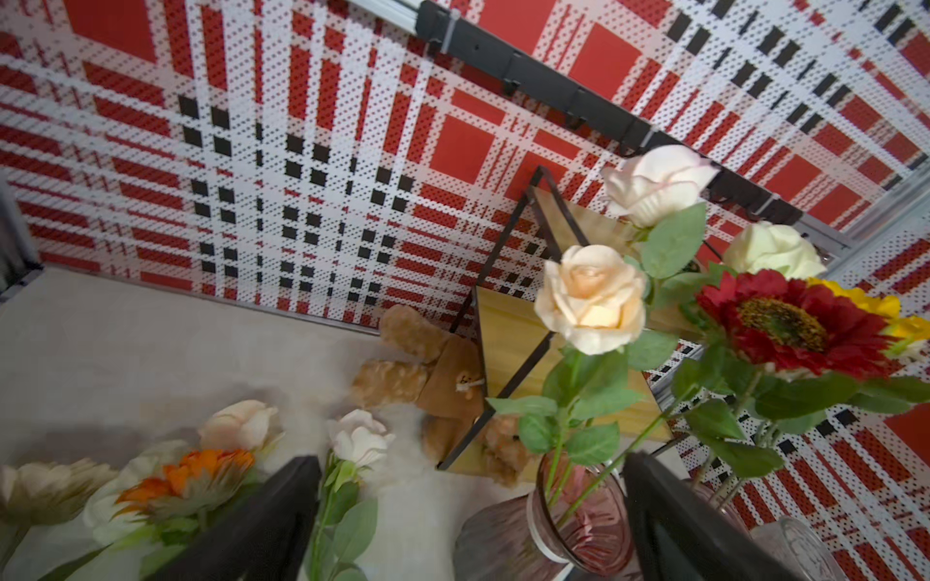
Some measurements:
[request] Suppose a detector swapped the horizontal pixel positions of the white rose at x=589, y=299 and the teddy bear, with x growing rightward. Would the x-value it gives the white rose at x=589, y=299 be too small or too large?
A. too large
B. too small
[reply] B
[request] Does the teddy bear fall short of being as far from the camera as the white rose at x=589, y=299?
A. yes
B. no
[reply] B
[request] Sliding a ruler held flat across the picture from its bottom edge upward, which of the orange sunflower or the teddy bear does the ruler reach first?
A. the orange sunflower
B. the teddy bear
[reply] A
[request] Which image direction, left or right, takes a centred tool toward the orange sunflower?
A. right
B. left
[reply] B
[request] If y counts upward from the bottom of the image, does min(y of the teddy bear, y of the orange sunflower) equal the y of the teddy bear?
A. yes
B. no
[reply] B
[request] To drag the white rose at x=589, y=299 away from the orange sunflower, should I pull it leftward in the picture?
A. yes
B. no
[reply] B
